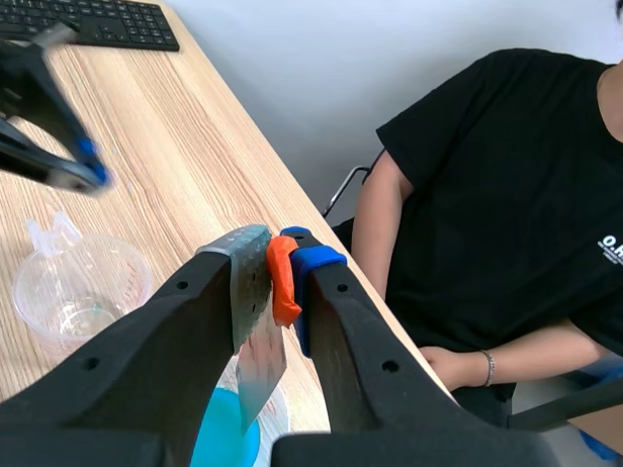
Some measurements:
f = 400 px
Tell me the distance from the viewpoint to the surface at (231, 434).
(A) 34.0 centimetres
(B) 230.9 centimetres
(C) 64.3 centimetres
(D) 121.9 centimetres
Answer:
A
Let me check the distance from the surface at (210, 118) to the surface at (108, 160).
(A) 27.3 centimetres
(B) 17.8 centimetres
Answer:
B
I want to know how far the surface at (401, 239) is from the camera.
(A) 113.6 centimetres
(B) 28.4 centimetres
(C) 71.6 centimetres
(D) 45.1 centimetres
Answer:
C
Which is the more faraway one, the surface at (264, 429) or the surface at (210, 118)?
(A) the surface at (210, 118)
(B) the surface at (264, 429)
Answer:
A
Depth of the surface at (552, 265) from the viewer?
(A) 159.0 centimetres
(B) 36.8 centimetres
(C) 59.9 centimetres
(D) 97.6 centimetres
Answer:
C
